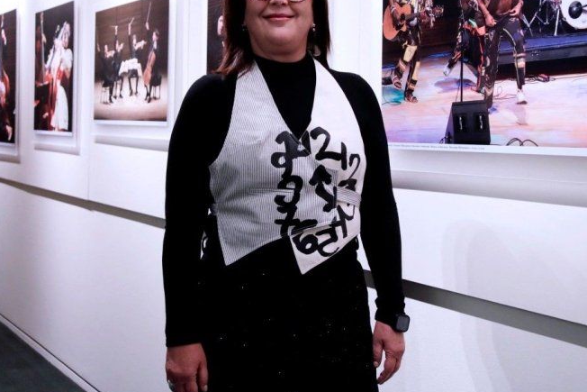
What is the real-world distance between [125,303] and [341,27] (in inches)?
80.3

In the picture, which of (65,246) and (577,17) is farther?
(65,246)

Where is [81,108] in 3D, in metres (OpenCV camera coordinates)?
(-1.17, -0.48, 3.99)

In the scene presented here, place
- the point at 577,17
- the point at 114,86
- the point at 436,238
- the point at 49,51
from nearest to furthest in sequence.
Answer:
the point at 577,17
the point at 436,238
the point at 114,86
the point at 49,51

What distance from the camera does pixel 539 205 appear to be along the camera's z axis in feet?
5.60

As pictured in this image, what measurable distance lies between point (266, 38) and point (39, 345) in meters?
3.89

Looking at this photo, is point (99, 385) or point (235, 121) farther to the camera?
point (99, 385)

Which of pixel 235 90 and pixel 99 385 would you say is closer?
pixel 235 90

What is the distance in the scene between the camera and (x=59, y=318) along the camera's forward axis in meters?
4.53

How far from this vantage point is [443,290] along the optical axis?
203 cm

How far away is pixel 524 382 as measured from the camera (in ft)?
5.88

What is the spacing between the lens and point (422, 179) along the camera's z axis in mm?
2007

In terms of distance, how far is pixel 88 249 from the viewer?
4081 millimetres

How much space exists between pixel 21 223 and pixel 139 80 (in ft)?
7.55

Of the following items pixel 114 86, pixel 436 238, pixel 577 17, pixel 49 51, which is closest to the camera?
pixel 577 17

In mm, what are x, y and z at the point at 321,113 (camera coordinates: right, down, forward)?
(65, -189, 1649)

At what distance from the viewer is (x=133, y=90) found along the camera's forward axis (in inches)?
133

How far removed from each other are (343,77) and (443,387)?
2.96 ft

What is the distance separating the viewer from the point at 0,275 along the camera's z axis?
18.5 ft

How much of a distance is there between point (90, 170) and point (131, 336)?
92 cm

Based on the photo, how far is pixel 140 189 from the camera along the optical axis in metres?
3.39

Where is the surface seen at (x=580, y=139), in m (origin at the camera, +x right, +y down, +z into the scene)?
(0.62, -0.12, 1.57)

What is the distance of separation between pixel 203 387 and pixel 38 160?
11.0 ft
